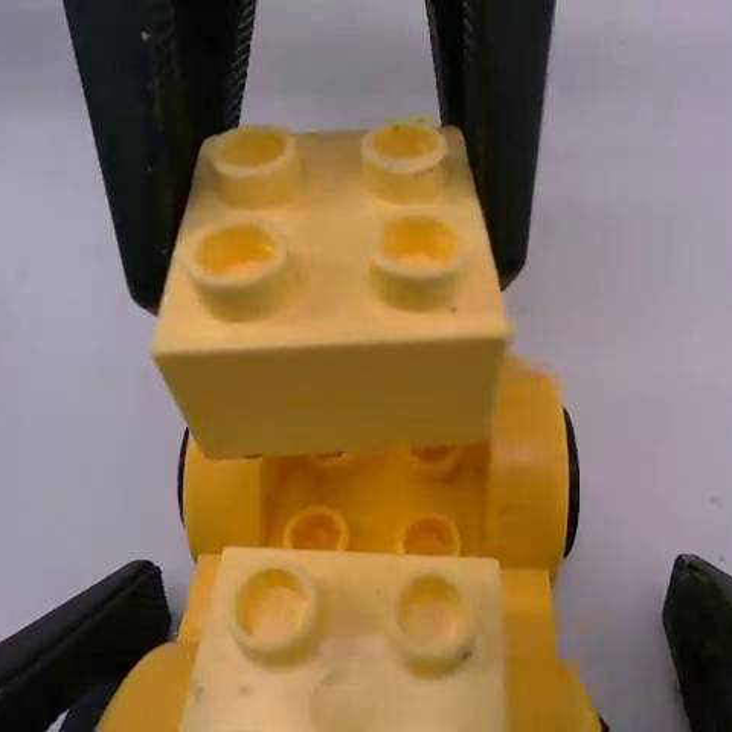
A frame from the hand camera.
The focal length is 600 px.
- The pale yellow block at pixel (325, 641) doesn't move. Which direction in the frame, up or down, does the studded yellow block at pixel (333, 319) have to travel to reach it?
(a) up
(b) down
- b
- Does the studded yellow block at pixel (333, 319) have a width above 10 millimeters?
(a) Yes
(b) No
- a
